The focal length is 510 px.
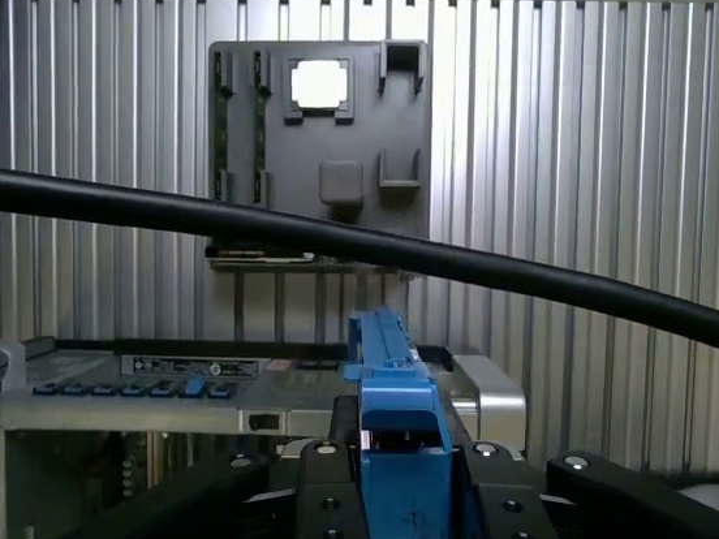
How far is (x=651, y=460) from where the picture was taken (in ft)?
1.635

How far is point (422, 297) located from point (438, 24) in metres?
0.260

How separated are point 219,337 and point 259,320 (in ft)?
0.140

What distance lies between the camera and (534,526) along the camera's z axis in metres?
0.081

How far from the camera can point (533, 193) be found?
19.43 inches

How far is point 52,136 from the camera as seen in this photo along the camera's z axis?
48.9cm

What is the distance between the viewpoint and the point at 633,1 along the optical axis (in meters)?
0.489

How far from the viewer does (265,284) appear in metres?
0.494

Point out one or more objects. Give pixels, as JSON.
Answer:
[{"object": "black cable", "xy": [328, 237]}]

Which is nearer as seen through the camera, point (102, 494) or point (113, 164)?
point (102, 494)

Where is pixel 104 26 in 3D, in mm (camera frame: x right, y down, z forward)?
(-243, -232, 486)

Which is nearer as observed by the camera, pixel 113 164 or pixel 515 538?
pixel 515 538

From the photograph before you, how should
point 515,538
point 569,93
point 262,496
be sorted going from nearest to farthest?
1. point 515,538
2. point 262,496
3. point 569,93

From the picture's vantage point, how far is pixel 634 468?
0.498 meters

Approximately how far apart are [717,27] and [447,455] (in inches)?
22.19

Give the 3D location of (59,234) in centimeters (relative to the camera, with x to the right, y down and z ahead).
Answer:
(-29.1, -3.3, 49.1)

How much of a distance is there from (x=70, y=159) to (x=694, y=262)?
61.1 centimetres

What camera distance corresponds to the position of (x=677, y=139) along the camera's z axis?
49.1 centimetres
